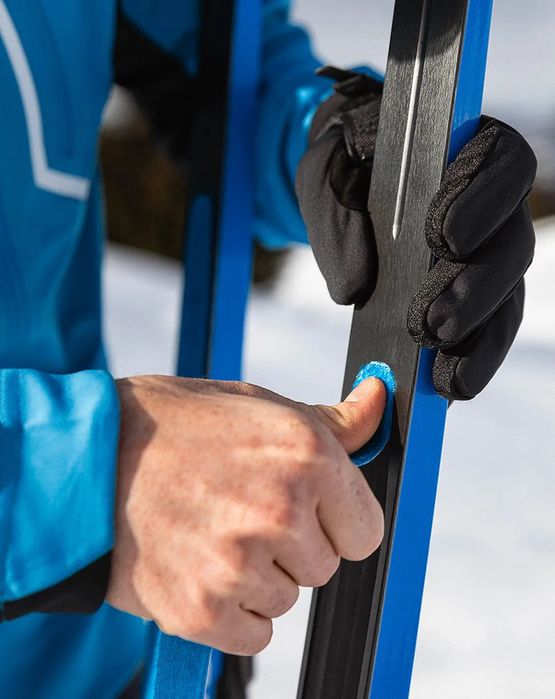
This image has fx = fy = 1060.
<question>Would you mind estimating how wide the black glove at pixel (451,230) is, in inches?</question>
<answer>Roughly 5 inches</answer>
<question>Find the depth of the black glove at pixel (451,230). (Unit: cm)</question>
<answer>Roughly 53 centimetres</answer>
